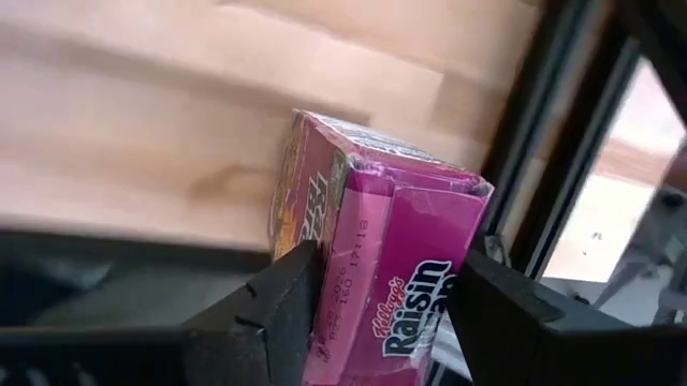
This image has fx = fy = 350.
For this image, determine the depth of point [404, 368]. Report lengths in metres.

From the lens, point [404, 368] is about 0.097 m away.

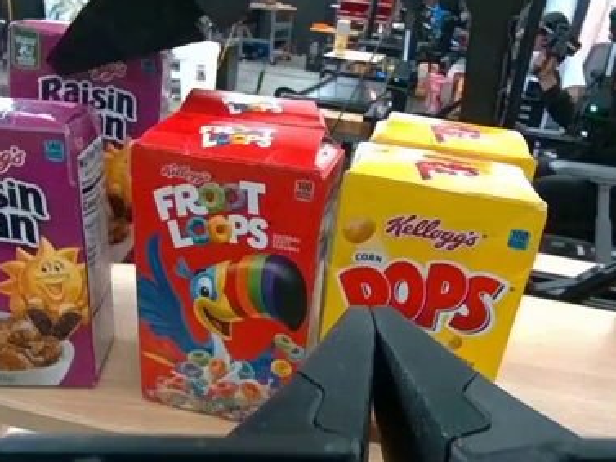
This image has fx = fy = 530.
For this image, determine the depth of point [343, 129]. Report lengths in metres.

From the lens, point [343, 129] is about 1.632 m away.

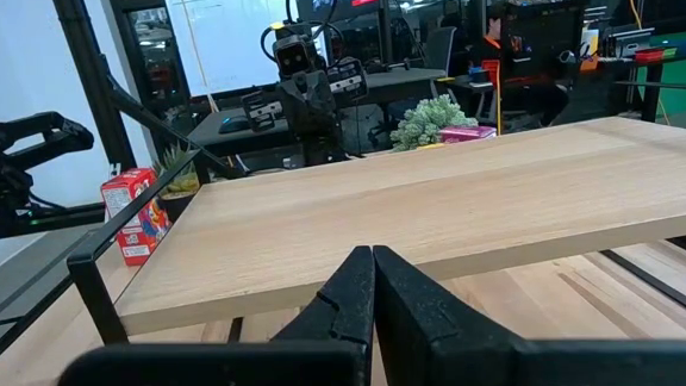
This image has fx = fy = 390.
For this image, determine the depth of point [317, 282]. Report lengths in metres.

From the lens, point [317, 282] is about 0.176 m away.

